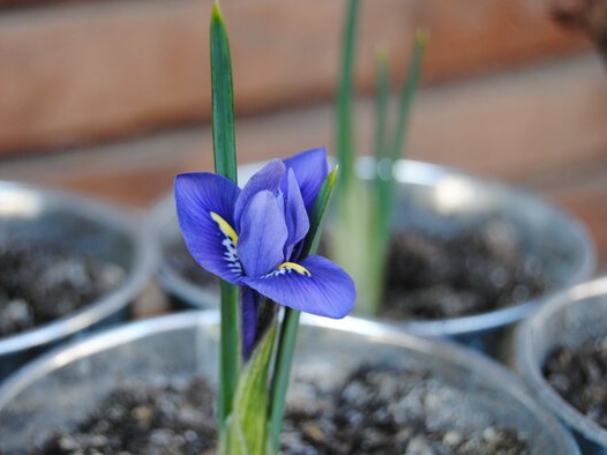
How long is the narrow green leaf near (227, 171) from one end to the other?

Looks like 3.5 in.

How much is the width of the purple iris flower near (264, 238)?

Around 1.6 in across.

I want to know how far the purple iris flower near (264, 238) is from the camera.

Roughly 12.2 in.

